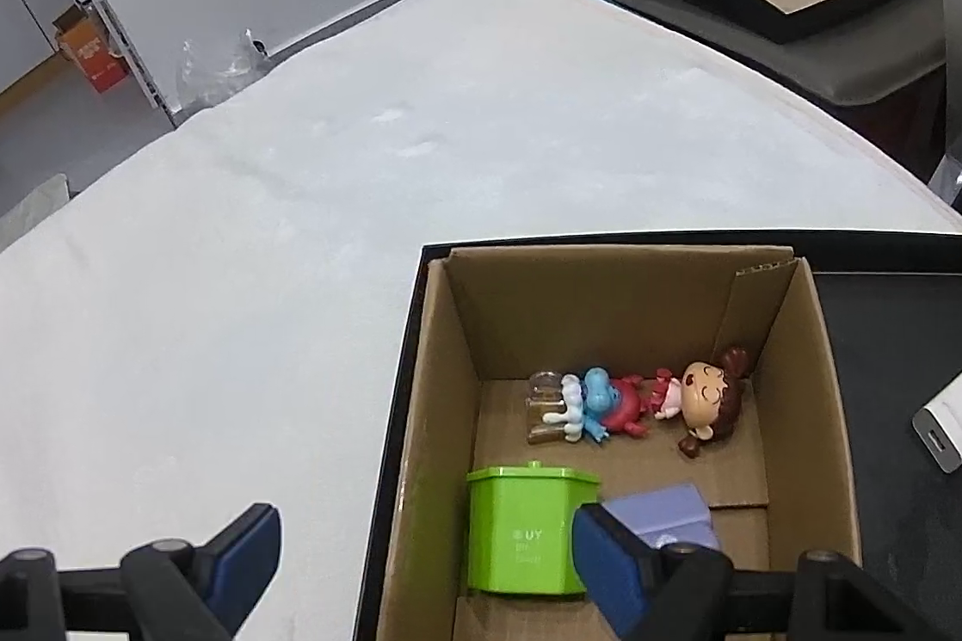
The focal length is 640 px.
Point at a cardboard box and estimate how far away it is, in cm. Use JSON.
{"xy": [418, 442], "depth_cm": 20.8}
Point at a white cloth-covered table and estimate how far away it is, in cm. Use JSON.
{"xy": [177, 271], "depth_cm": 44.2}
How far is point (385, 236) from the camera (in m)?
0.404
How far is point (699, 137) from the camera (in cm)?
38.2
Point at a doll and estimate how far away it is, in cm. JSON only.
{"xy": [707, 397], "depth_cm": 24.8}
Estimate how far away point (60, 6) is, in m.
1.828
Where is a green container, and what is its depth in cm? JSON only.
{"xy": [527, 543], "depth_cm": 22.1}
